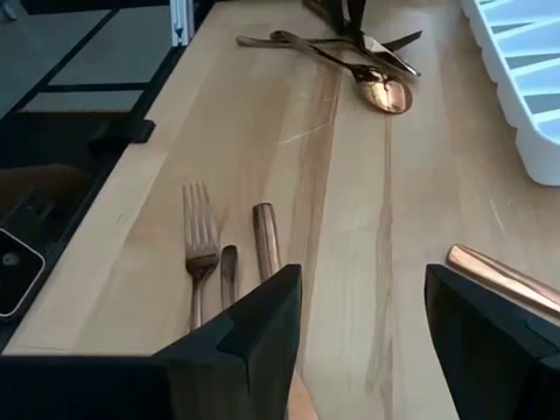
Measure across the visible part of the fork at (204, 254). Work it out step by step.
Actual size ≈ 2.3 cm
Endpoints: (185, 256), (219, 254)
Size in the image = √((219 − 185)² + (256 − 254)²) = 34 px
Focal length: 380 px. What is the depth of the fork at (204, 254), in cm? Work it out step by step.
Distance = focal length × actual size / size in the image = 380 × 2.3 / 34 = 25.7 cm
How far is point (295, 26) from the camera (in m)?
0.44
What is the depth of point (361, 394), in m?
0.19
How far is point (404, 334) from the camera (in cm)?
20.7
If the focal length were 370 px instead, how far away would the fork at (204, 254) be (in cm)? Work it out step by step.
Distance = focal length × actual size / size in the image = 370 × 2.3 / 34 = 25.0 cm
